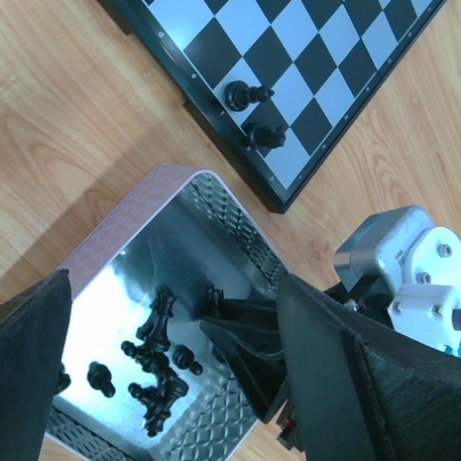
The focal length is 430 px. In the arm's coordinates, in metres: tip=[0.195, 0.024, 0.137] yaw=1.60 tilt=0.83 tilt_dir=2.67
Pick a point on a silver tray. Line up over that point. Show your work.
Silver tray: pixel (179, 240)
Going straight down, the gripper lands at: (73, 219)
Offset right in the image ≈ 0.074 m
Offset up in the image ≈ -0.019 m
Image right, in the arm's axes = (cos(yaw), sin(yaw)) = (cos(1.60), sin(1.60)) = (-0.029, 1.000)
Image up, in the arm's axes = (-sin(yaw), cos(yaw)) = (-1.000, -0.029)
Move = offset right · image right + offset up · image up = 0.074 · (-0.029, 1.000) + (-0.019) · (-1.000, -0.029) = (0.017, 0.075) m
Target = tip + move = (0.195, 0.024) + (0.017, 0.075) = (0.212, 0.099) m
Distance to move = √(0.017² + 0.075²) = 0.077 m
Already lined up (within 0.02 m)? 0.077 ≥ 0.02, so no
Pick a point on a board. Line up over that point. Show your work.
Board: pixel (313, 40)
Going straight down, the gripper lands at: (73, 219)
Offset right in the image ≈ 0.172 m
Offset up in the image ≈ 0.122 m
Image right, in the arm's axes = (cos(yaw), sin(yaw)) = (cos(1.60), sin(1.60)) = (-0.029, 1.000)
Image up, in the arm's axes = (-sin(yaw), cos(yaw)) = (-1.000, -0.029)
Move = offset right · image right + offset up · image up = 0.172 · (-0.029, 1.000) + 0.122 · (-1.000, -0.029) = (-0.127, 0.168) m
Target = tip + move = (0.195, 0.024) + (-0.127, 0.168) = (0.068, 0.192) m
Distance to move = √((-0.127)² + 0.168²) = 0.211 m
Already lined up (within 0.02 m)? 0.211 ≥ 0.02, so no
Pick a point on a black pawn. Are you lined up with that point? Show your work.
Black pawn: pixel (244, 94)
Going straight down, the gripper lands at: (73, 219)
Offset right in the image ≈ 0.105 m
Offset up in the image ≈ 0.079 m
Image right, in the arm's axes = (cos(yaw), sin(yaw)) = (cos(1.60), sin(1.60)) = (-0.029, 1.000)
Image up, in the arm's axes = (-sin(yaw), cos(yaw)) = (-1.000, -0.029)
Move = offset right · image right + offset up · image up = 0.105 · (-0.029, 1.000) + 0.079 · (-1.000, -0.029) = (-0.082, 0.103) m
Target = tip + move = (0.195, 0.024) + (-0.082, 0.103) = (0.113, 0.127) m
Distance to move = √((-0.082)² + 0.103²) = 0.132 m
Lined up (within 0.02 m)? 0.132 ≥ 0.02, so no
